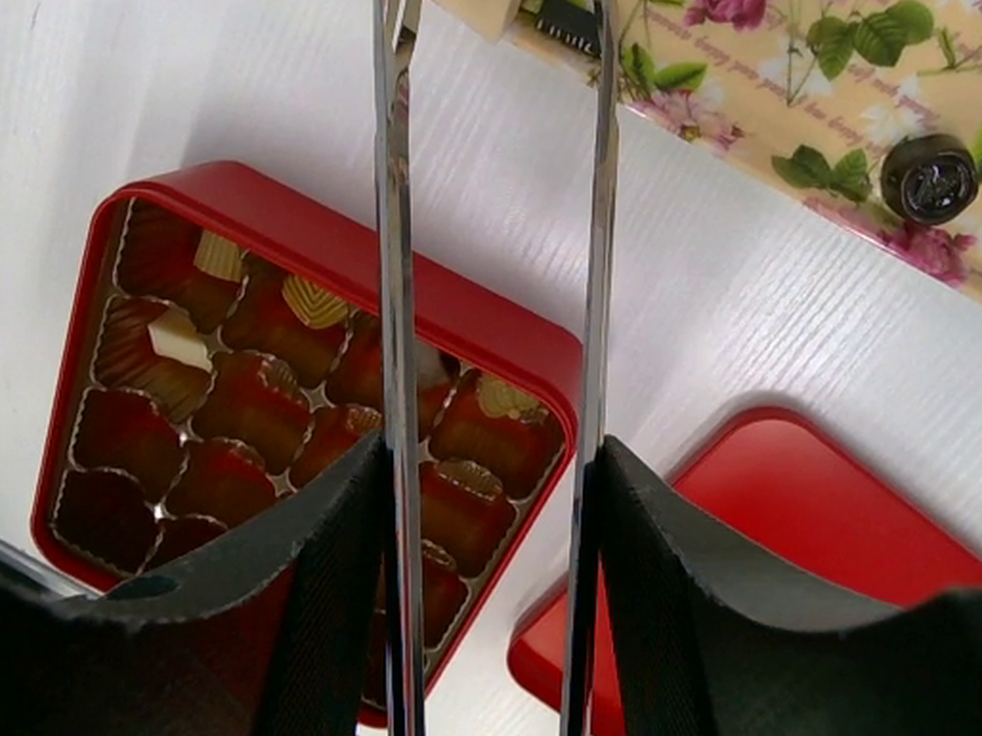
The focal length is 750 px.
Prompt: Is the straight-line distance between the gripper's fingertips and the floral tray near (805, 33) at most 0.077 m?
A: No
B: Yes
Response: A

Prompt: In the image, is the floral tray near (805, 33) up or down from the red box near (505, 358)?
A: down
B: up
Response: B

Prompt: To put the floral tray near (805, 33) where the red box near (505, 358) is, should it go right or left in the photo?
A: left
B: right
Response: A

